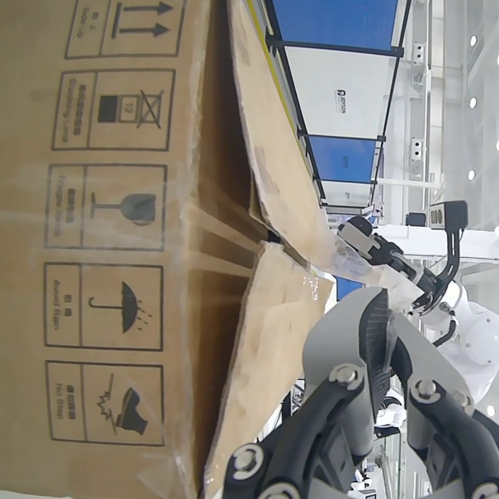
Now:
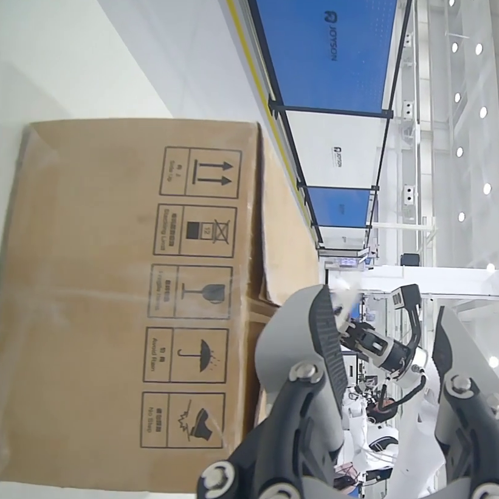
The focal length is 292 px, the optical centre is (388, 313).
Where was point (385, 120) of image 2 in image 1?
[394, 60]
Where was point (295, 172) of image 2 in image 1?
[295, 118]
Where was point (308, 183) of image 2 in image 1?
[309, 131]
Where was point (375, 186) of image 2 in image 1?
[381, 137]
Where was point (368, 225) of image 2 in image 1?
[372, 181]
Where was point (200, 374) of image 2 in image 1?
[123, 336]
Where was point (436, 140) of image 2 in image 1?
[448, 89]
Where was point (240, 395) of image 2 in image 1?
[188, 370]
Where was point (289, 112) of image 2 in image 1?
[288, 48]
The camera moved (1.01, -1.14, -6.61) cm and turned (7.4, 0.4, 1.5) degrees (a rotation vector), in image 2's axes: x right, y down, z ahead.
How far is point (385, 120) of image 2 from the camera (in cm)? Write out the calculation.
Match in image 1: (394, 60)
Lens distortion: too large to triangulate
Estimated depth ~ 289.4 cm
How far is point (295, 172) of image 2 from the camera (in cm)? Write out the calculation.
Match in image 1: (295, 118)
Lens distortion: too large to triangulate
Estimated depth ~ 385.7 cm
